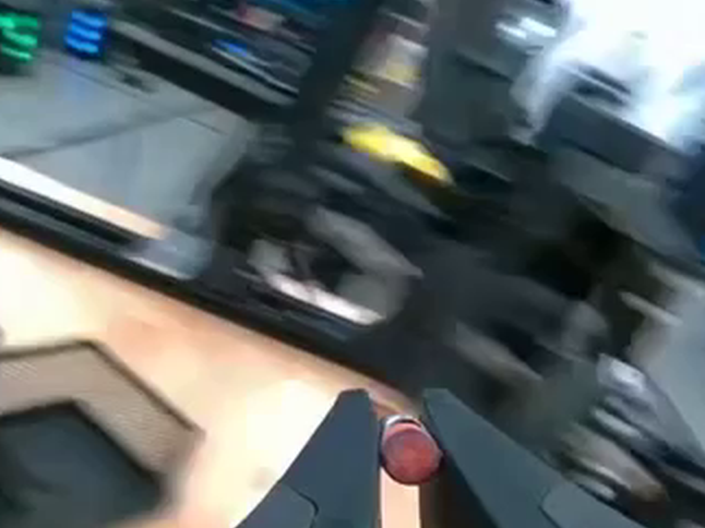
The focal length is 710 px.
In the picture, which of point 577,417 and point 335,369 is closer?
point 577,417

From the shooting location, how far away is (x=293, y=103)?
0.604 metres

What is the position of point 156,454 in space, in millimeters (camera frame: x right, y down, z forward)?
(-113, 110, 397)

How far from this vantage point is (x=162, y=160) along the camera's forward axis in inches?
153.61

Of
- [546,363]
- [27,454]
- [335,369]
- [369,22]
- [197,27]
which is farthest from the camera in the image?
[197,27]

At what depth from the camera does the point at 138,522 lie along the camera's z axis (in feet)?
1.220

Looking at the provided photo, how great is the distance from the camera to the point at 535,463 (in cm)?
7.8

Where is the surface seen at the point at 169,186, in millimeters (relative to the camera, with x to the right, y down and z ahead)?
(-915, -382, 3485)

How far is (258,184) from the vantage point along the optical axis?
627 millimetres

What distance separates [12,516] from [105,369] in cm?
12.0

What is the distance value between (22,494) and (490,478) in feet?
1.003

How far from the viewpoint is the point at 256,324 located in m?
0.650

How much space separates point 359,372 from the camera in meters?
0.656

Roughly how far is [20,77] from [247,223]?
4419mm

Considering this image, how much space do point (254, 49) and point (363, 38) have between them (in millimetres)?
794

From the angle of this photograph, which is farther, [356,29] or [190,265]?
[190,265]

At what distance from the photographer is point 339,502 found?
0.069 meters

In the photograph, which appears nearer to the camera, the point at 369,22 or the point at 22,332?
the point at 22,332

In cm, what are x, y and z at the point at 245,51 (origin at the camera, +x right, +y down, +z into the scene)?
(-19.7, -38.6, 129.2)

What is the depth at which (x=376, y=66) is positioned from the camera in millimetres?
581

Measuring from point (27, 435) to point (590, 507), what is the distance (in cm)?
39.9

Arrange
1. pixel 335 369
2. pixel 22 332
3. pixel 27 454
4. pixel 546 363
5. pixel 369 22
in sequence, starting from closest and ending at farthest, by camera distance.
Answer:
1. pixel 546 363
2. pixel 27 454
3. pixel 22 332
4. pixel 369 22
5. pixel 335 369

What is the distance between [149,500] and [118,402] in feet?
0.208
